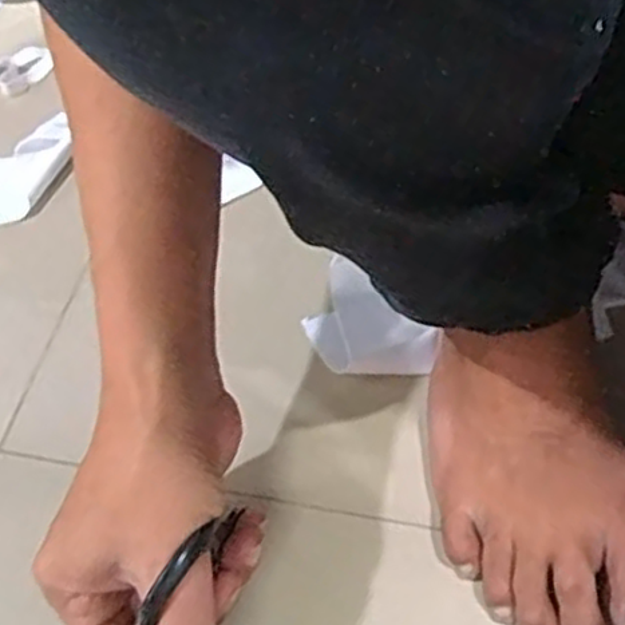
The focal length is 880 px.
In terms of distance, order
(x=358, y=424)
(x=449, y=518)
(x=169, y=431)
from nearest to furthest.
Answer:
(x=169, y=431), (x=449, y=518), (x=358, y=424)

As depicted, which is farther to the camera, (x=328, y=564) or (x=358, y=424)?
(x=358, y=424)

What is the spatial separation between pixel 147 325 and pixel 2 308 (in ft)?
0.677

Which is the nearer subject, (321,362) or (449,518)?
(449,518)

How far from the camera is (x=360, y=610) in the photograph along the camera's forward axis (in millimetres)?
417

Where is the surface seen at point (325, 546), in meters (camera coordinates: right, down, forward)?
(0.007, 0.115, 0.434)

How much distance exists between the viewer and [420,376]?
488 mm

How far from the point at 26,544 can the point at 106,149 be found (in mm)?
209

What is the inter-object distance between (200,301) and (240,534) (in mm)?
102

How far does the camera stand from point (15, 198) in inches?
22.88

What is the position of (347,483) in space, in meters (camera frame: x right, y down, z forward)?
(0.018, 0.088, 0.451)

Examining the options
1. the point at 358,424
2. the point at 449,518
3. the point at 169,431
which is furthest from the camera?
the point at 358,424

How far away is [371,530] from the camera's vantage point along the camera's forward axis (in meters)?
0.439

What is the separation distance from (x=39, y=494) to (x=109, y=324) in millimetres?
145

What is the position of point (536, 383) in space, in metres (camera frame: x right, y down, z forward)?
(0.106, 0.033, 0.413)

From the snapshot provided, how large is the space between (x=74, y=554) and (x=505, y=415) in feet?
0.666

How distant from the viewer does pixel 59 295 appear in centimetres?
53.4

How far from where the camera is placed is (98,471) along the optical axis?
14.03 inches

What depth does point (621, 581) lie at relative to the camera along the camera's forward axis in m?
0.392

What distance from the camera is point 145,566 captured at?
0.348 metres

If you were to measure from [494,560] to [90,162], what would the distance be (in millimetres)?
254

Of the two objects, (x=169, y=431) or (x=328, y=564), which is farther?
(x=328, y=564)

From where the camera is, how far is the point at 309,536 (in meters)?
0.436
